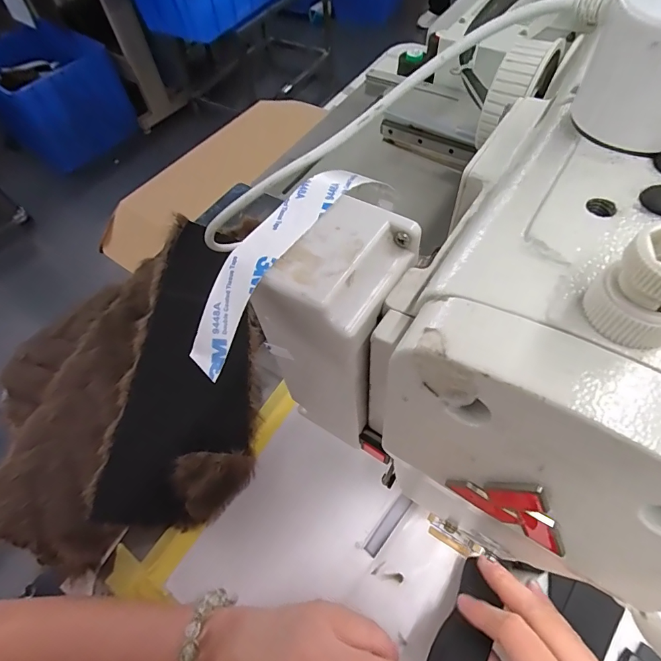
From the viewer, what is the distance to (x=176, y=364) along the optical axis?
1.167 ft

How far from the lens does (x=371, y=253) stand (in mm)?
129

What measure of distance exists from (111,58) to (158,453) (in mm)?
2279

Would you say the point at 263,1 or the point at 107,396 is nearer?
the point at 107,396

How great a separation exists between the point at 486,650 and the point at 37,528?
0.321 m

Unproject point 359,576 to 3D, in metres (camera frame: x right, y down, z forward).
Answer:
(0.021, 0.177, 0.293)

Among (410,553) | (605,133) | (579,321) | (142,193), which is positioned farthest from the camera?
(142,193)

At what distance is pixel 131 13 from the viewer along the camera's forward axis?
6.040 ft

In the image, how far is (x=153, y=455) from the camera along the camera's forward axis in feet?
1.117

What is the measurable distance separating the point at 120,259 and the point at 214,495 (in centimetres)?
46.0

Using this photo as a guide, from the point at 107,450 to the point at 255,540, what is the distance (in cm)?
13.8

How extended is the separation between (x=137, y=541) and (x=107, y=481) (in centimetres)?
5.2

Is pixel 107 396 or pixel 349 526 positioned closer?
pixel 349 526

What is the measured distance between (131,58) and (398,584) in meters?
2.509

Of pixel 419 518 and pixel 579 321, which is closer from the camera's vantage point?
pixel 579 321

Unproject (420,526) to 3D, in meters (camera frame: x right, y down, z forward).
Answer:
(0.068, 0.148, 0.307)

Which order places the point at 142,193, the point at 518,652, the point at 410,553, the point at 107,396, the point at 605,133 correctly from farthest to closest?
the point at 142,193 → the point at 107,396 → the point at 410,553 → the point at 518,652 → the point at 605,133

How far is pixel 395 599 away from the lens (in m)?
0.284

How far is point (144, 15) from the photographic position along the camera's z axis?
5.677 feet

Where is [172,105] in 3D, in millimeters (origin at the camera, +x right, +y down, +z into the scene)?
(-872, -1247, 2250)

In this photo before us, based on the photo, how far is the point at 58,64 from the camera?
2.084 m

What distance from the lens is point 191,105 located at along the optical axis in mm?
2119

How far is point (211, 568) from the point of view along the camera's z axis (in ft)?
1.000
